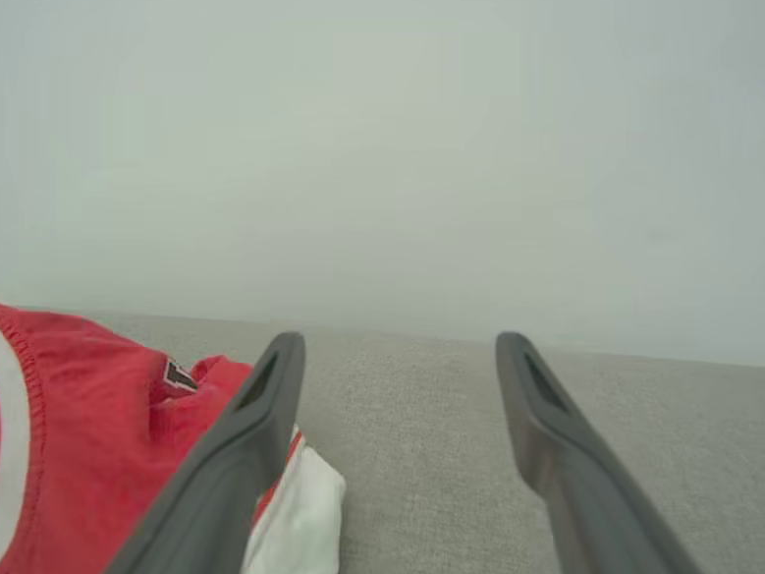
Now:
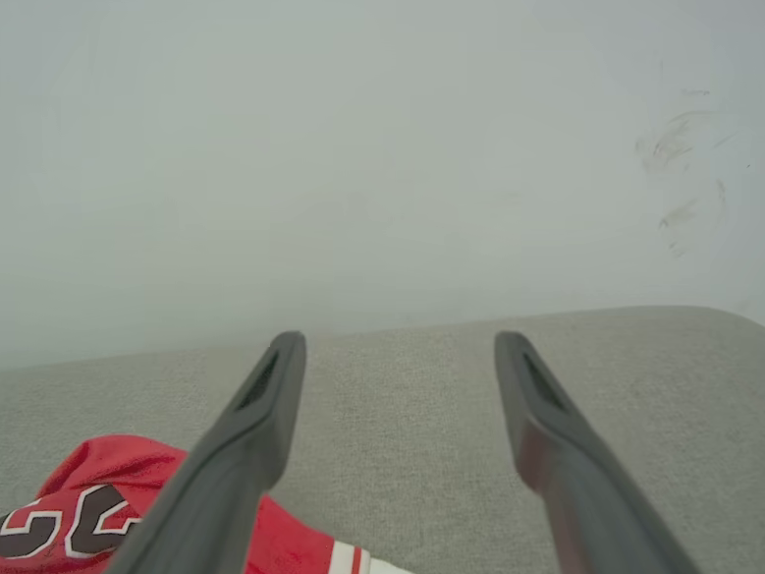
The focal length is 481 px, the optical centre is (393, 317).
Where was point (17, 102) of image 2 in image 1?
[198, 68]
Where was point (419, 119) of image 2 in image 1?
[579, 140]
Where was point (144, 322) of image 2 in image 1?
[261, 295]
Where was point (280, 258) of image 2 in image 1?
[406, 255]
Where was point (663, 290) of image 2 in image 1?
out of view
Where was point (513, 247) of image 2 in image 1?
[647, 285]
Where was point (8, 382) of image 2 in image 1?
[144, 322]
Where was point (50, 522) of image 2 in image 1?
hidden
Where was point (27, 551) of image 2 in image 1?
hidden
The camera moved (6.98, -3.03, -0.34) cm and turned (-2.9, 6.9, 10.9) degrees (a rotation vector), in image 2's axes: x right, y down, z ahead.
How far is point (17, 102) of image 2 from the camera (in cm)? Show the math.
In image 1: (198, 68)
Lens distortion: too large to triangulate
Depth by eye: about 54.4 cm
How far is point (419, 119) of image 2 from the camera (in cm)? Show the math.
In image 1: (579, 140)
Lens distortion: small
Without the rotation = (579, 140) rotated by (2.9, -6.9, -10.9) degrees = (481, 92)
Disparity in x = 481 - 419 = 62 px
Pixels from centre = 481 - 393 = 88 px
Depth = (focal length * move right - pixels from centre * move ahead) / disparity = (481 * 6.98 - 88 * (-0.34)) / 62 = (3357.38 - (-29.92)) / 62 = 3387.3 / 62 = 54.6 cm
